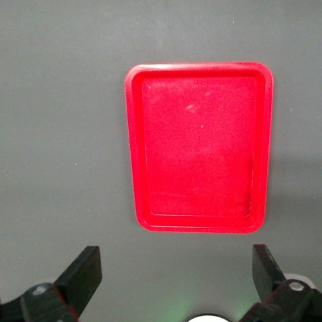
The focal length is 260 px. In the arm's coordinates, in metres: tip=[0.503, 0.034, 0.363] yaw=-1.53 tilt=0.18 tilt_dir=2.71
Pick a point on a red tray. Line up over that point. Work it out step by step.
Red tray: pixel (198, 148)
Where the gripper would land: (204, 149)
Offset right in the image ~ -0.011 m
Offset up in the image ~ 0.001 m
Image right, in the arm's axes = (cos(yaw), sin(yaw)) = (cos(-1.53), sin(-1.53)) = (0.041, -0.999)
Image up, in the arm's axes = (-sin(yaw), cos(yaw)) = (0.999, 0.041)
Move = offset right * image right + offset up * image up = -0.011 * (0.041, -0.999) + 0.001 * (0.999, 0.041) = (0.001, 0.011) m
Target = tip + move = (0.503, 0.034) + (0.001, 0.011) = (0.504, 0.045) m
Length of the move = sqrt(0.001**2 + 0.011**2) = 0.011 m
Lined up already (within 0.02 m)? 0.011 < 0.02, so yes
